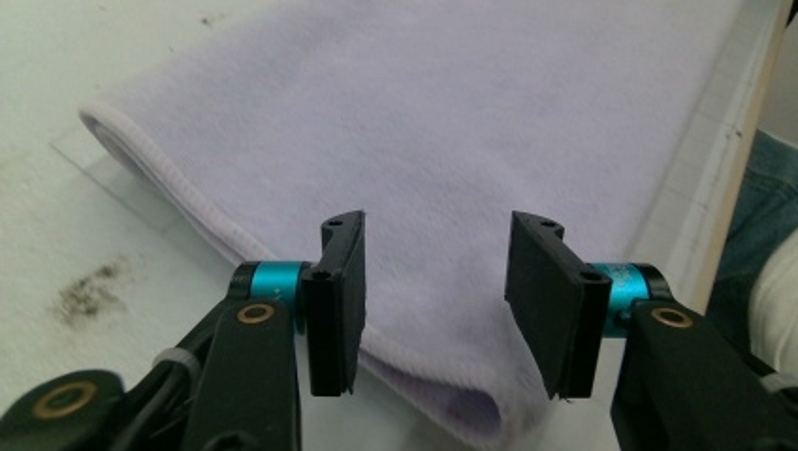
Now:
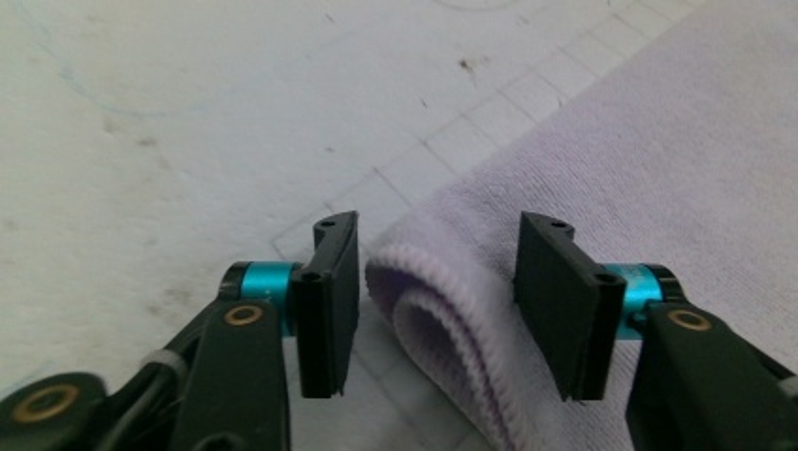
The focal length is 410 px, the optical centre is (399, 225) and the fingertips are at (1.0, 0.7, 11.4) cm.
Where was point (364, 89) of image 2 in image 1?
[126, 47]
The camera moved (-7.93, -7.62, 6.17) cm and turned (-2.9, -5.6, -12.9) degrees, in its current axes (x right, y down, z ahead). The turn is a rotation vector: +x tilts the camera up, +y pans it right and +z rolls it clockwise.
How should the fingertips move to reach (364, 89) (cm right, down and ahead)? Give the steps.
In image 1: (126, 47)
Lens distortion: small
With the camera's turn undone = (126, 47) rotated by (2.9, 5.6, 12.9) degrees = (220, -19)
Disparity in x = 220 − 364 = -144 px
Pixels from centre = 220 − 399 = -179 px
Depth = (focal length × move right − pixels from centre × move ahead) ÷ disparity = (410 × (-7.93) − (-179) × 6.17) ÷ (-144) = (-3251.3 − (-1104.43)) ÷ (-144) = -2146.87 ÷ (-144) = 14.9 cm
Right of the camera = (x − centre x) × depth ÷ focal length = (364 − 399) × 14.9 ÷ 410 = -1.3 cm
Down from the camera = (y − centre y) × depth ÷ focal length = (89 − 225) × 14.9 ÷ 410 = -4.9 cm
From the fingertips = (right, down, depth) − fingertips = (-1.3, -4.9, 14.9) − (1.0, 0.7, 11.4) = (-2.3, -5.6, 3.5) cm
Would the fingertips close on that exact spot? no
